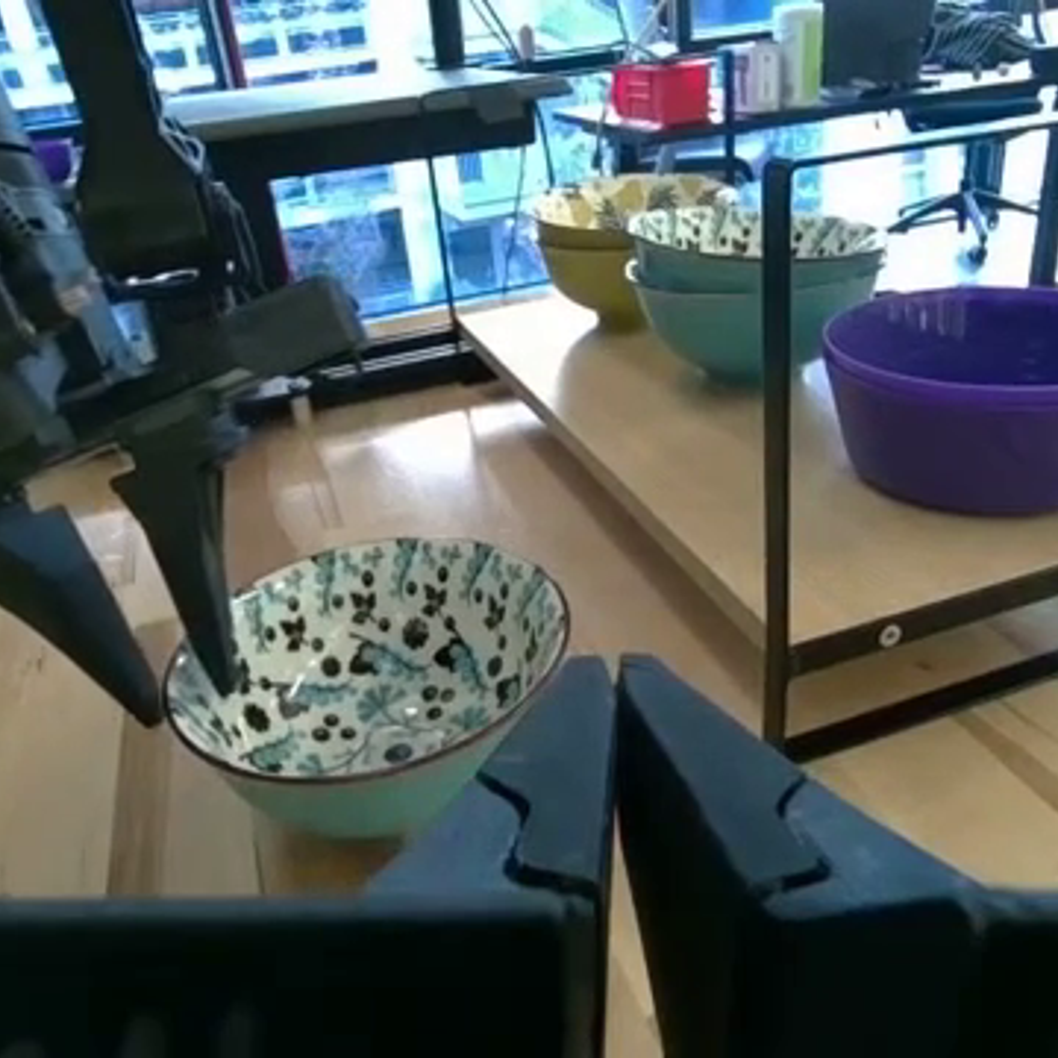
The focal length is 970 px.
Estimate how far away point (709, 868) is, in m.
0.067
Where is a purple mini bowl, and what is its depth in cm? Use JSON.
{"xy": [1012, 454], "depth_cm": 30.9}
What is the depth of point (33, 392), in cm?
21.6
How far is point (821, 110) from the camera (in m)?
2.192
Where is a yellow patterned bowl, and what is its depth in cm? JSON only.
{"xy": [612, 192], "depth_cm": 56.0}
